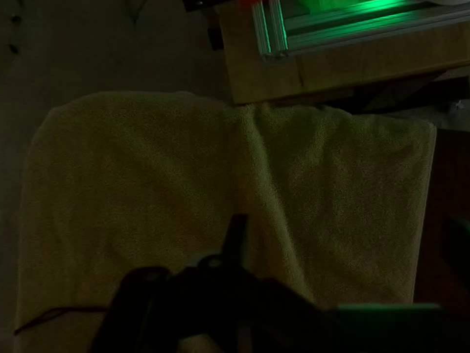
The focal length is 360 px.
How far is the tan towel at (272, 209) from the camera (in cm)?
50.5
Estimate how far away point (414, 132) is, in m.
0.503
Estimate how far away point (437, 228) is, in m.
0.544
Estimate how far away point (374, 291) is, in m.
0.510
